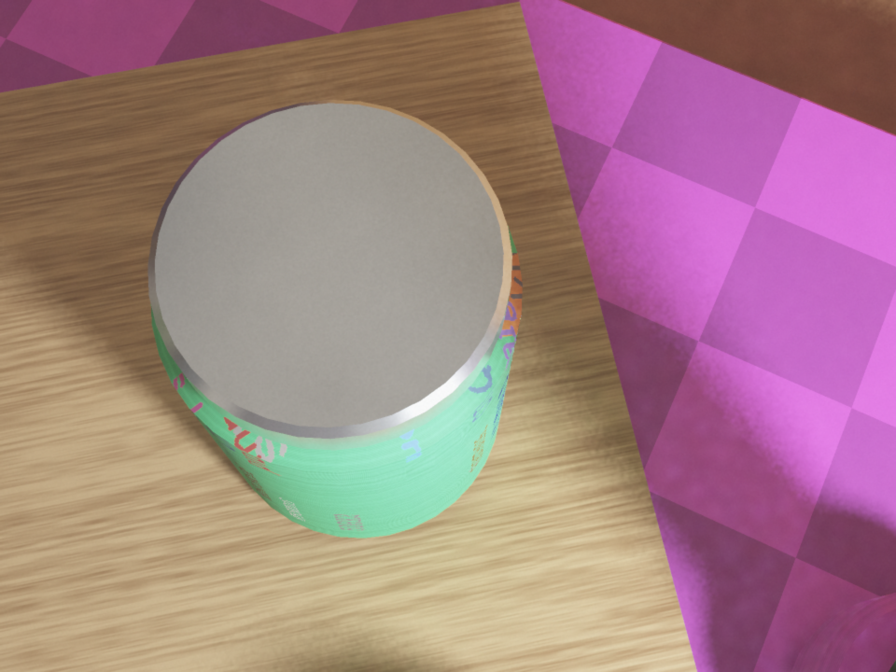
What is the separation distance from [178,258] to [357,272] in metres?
0.04

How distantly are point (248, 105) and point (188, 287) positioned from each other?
0.17 metres

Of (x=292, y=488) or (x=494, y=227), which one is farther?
(x=292, y=488)

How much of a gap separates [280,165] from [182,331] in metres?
0.04

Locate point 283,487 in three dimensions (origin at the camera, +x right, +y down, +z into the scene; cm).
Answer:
(-4.2, 3.8, 29.7)

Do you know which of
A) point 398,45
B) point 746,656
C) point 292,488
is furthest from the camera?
point 398,45

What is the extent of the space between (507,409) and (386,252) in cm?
13.0

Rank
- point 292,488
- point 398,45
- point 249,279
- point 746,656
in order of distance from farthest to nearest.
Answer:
point 398,45 → point 746,656 → point 292,488 → point 249,279

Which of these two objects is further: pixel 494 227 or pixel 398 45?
pixel 398 45

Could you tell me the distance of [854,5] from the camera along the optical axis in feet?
2.46

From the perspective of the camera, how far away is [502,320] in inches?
10.26

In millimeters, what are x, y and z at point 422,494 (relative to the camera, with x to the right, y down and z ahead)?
(-7, 43, 318)

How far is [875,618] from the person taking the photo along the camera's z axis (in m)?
0.33

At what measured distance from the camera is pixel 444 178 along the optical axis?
26.7 cm

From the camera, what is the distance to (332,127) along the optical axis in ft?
0.89

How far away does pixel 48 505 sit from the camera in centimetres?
36.9

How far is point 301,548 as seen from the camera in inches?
14.40

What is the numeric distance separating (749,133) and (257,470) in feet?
0.73

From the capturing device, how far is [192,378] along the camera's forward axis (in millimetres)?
253

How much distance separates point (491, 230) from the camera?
263 millimetres

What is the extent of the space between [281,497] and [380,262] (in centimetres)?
8.9

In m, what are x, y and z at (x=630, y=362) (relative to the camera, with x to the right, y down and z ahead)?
(0.060, 0.009, 0.387)
